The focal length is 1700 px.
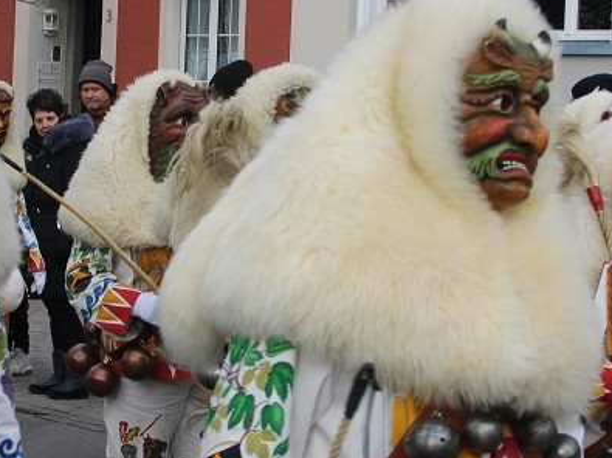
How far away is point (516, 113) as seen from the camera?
317cm

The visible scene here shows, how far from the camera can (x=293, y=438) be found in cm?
299

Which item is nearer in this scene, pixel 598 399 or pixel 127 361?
pixel 598 399

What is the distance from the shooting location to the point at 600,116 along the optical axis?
20.0 ft

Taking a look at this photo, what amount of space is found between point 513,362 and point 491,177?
35cm

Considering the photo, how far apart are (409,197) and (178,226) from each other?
10.2 feet

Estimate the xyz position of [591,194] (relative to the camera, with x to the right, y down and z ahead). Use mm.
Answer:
(797, -97, 4794)

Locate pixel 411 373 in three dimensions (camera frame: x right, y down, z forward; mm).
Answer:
(183, 253, 2961)

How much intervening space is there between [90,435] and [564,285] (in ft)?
24.5

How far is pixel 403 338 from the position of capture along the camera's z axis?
2.95 meters

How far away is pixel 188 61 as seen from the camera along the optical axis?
2007 cm

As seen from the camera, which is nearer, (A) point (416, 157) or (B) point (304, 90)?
(A) point (416, 157)

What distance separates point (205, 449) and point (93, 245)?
356 centimetres

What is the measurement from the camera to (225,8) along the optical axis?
1968 cm

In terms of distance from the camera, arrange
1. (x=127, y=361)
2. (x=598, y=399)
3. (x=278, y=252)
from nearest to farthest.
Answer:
(x=278, y=252) → (x=598, y=399) → (x=127, y=361)

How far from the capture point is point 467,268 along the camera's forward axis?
3.04 m

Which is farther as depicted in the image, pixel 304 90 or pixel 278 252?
pixel 304 90

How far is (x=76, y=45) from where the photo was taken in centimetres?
2142

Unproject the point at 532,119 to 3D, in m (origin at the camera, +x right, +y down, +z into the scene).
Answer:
(0.42, -0.20, 3.19)

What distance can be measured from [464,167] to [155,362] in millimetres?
3198

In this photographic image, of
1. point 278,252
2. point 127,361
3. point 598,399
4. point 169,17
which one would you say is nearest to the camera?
point 278,252

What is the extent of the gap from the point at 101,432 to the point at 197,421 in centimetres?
436

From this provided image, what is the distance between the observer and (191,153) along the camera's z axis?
19.8ft
